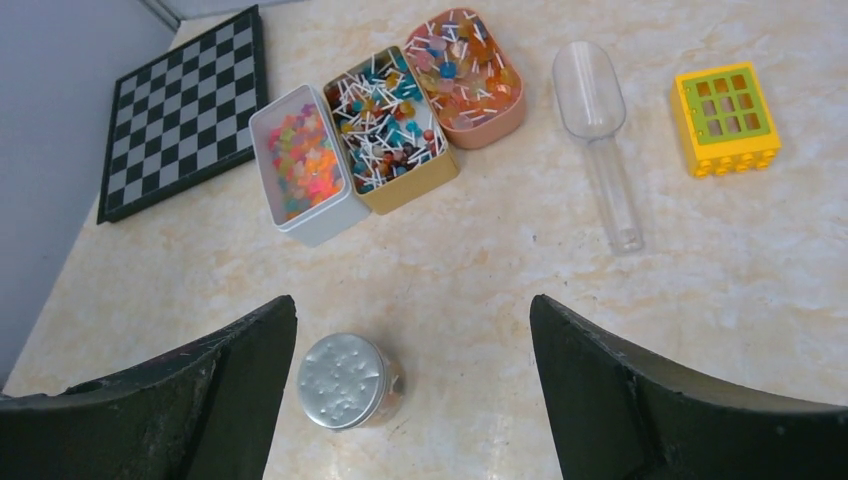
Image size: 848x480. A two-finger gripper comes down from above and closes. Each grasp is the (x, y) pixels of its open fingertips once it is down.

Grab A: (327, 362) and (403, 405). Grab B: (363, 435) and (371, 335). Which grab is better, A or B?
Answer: B

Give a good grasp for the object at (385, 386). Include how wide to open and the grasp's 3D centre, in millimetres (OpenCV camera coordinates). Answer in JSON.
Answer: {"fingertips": [[361, 434], [365, 334]], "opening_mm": 90, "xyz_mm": [-57, 131, 405]}

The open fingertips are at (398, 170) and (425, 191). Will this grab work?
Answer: Yes

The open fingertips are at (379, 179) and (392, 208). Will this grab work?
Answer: Yes

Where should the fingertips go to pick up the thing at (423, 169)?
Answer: [[404, 162], [416, 200]]

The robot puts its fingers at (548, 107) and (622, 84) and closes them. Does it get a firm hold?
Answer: Yes

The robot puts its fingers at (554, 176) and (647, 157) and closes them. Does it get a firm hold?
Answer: No

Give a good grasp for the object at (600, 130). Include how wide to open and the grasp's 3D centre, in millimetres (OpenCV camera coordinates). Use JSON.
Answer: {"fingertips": [[549, 115], [627, 94]], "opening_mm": 80, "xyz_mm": [171, -145, 452]}

